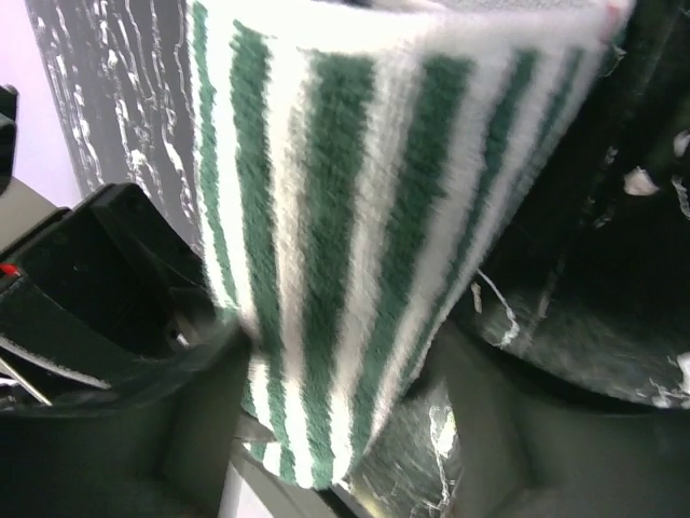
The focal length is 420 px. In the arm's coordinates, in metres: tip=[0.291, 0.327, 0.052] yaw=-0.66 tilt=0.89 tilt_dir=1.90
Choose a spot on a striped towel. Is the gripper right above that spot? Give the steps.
Striped towel: at (372, 140)
Spot straight below the gripper: (417, 281)
Gap right in the picture ≈ 0.039 m (measured in the arm's xy plane; from this camera angle, the point appears left of the landing spot)
Gap up in the picture ≈ 0.068 m
Picture right, in the arm's axes = (cos(yaw), sin(yaw)) = (cos(-0.66), sin(-0.66)) = (0.790, -0.613)
Picture up, in the arm's axes = (-sin(yaw), cos(yaw)) = (0.613, 0.790)
Move = gap right * picture right + gap up * picture up = 0.039 * (0.790, -0.613) + 0.068 * (0.613, 0.790) = (0.072, 0.030) m
New position = tip + move = (0.291, 0.327) + (0.072, 0.030) = (0.363, 0.357) m
Length of the move = sqrt(0.072^2 + 0.030^2) = 0.078 m
Lined up (within 0.02 m)? 0.078 >= 0.02, so no
